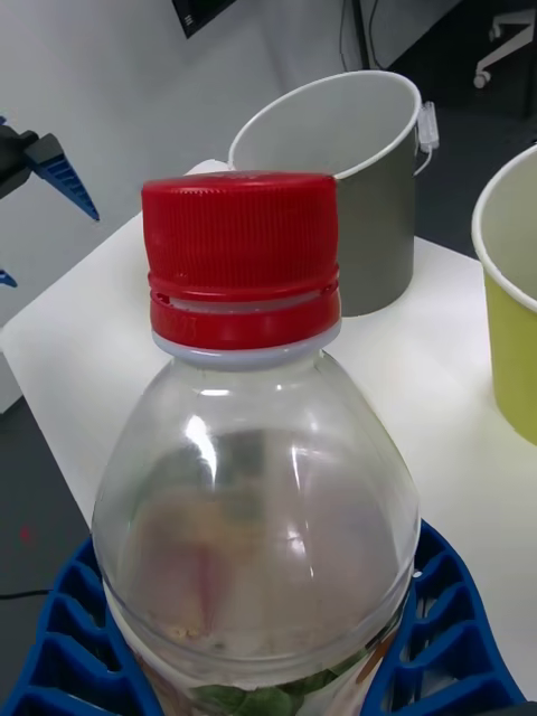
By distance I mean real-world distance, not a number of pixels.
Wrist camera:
Operator: Distance from the point at (21, 297) to the point at (331, 95)? Round it.
Robot: 1.6 metres
Operator: Quick one: depth of the point at (463, 17)? Round it.
Robot: 2.5 metres
Operator: How far off is the point at (331, 95) from whoever took this picture? Round it.
Robot: 0.5 metres
Operator: From where this photo was taken, how far away is the point at (66, 555)? Round it.
Robot: 1.4 metres
